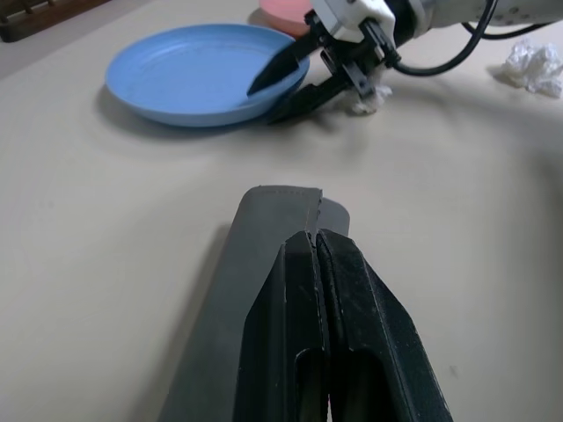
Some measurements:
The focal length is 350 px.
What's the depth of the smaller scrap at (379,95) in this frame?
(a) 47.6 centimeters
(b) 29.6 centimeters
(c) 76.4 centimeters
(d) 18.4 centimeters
(b) 29.6 centimeters
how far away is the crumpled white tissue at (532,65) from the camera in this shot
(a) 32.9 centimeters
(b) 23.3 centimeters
(a) 32.9 centimeters
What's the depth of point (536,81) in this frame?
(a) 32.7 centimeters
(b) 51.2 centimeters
(a) 32.7 centimeters
